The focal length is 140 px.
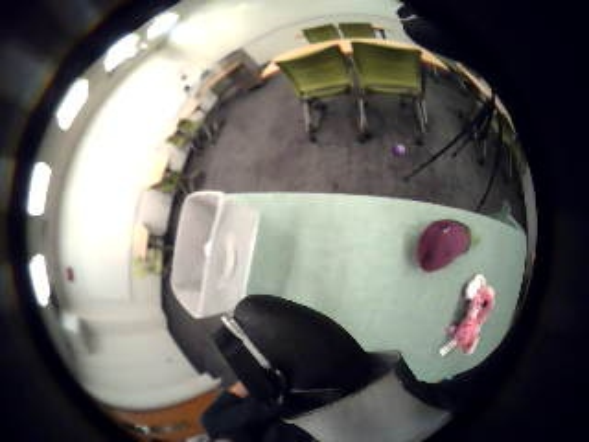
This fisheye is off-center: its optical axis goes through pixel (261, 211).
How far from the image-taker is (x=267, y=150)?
1.420m

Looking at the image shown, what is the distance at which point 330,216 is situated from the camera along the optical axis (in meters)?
0.335

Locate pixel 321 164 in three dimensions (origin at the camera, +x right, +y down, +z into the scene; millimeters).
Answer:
(477, -375, 1062)

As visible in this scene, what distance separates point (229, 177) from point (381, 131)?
158.9 cm

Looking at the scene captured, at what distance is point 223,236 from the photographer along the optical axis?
0.337 meters

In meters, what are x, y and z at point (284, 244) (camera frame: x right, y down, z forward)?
(0.063, 0.090, 0.384)

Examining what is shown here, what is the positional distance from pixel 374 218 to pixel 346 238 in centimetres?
8.2

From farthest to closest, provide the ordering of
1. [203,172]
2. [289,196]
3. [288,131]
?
1. [203,172]
2. [288,131]
3. [289,196]

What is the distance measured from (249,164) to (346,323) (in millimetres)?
1521

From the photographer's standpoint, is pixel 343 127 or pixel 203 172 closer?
pixel 343 127

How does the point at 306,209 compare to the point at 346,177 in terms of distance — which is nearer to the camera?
the point at 306,209

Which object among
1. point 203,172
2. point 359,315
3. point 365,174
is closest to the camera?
point 359,315

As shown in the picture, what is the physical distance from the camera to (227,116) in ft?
7.022

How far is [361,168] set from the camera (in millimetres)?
874

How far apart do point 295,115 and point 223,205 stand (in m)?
1.511

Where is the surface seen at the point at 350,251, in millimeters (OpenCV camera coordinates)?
(205, 93, 289)

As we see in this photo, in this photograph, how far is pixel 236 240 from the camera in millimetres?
371

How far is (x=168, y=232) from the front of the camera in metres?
2.229

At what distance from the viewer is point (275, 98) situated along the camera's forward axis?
5.286ft

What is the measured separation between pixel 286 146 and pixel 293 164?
24.1 cm

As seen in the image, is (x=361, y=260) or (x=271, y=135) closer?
(x=361, y=260)

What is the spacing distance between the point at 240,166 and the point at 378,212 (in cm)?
150.5

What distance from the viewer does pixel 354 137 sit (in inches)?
36.95
